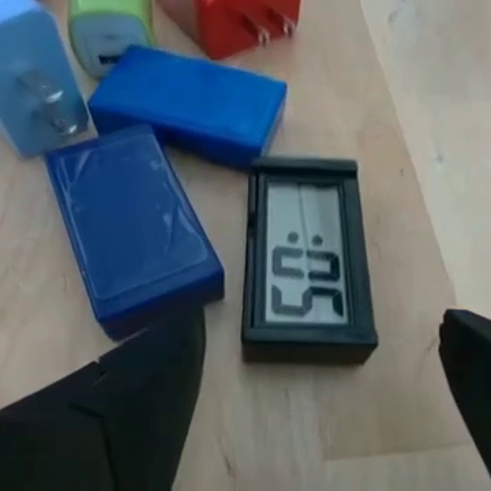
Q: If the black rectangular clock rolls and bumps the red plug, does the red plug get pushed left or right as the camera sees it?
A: left
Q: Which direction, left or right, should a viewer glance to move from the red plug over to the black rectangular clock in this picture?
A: right
